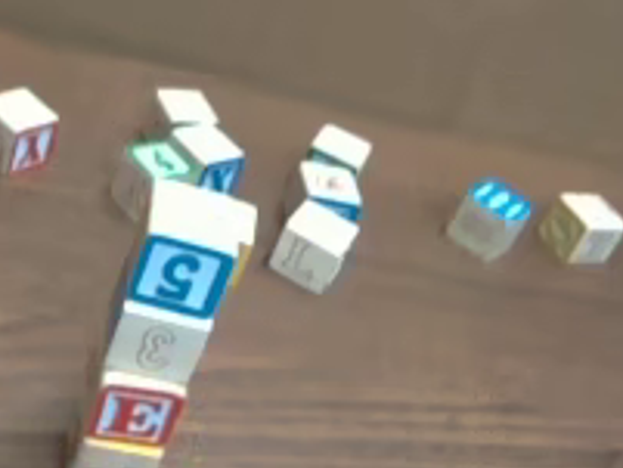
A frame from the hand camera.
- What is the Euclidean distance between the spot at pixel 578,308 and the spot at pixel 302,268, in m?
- Roughly 0.173 meters.
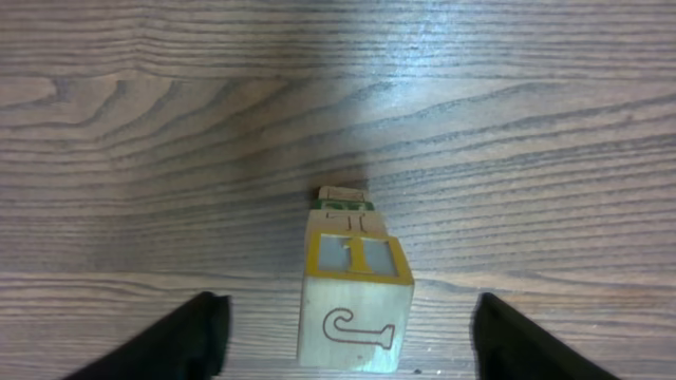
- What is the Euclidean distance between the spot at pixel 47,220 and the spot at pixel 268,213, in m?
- Roughly 0.140 meters.
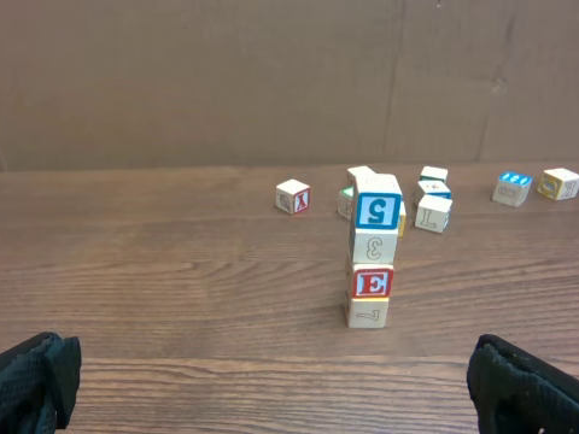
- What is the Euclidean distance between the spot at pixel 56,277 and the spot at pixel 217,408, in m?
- Roughly 0.228 meters.
